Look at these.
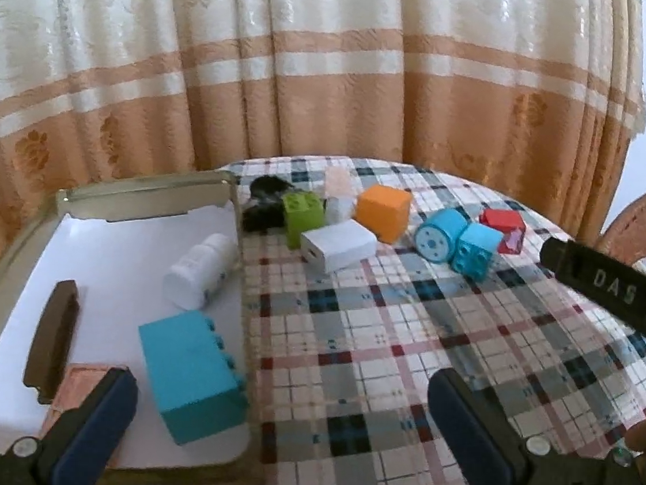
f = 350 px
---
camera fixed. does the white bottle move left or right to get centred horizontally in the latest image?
right
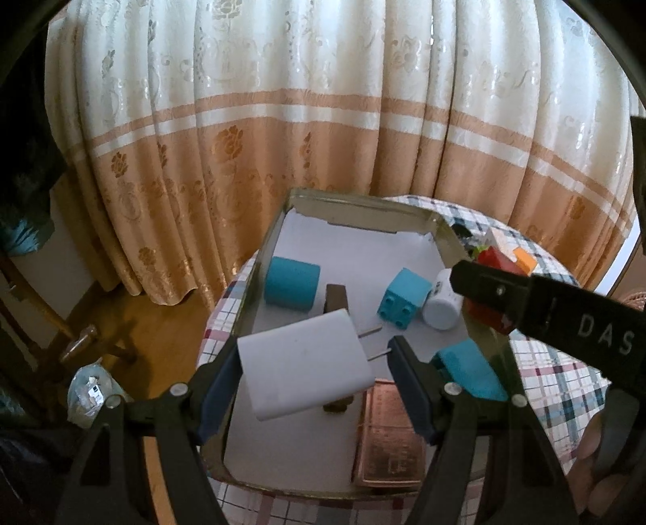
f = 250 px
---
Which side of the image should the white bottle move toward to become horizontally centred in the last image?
left
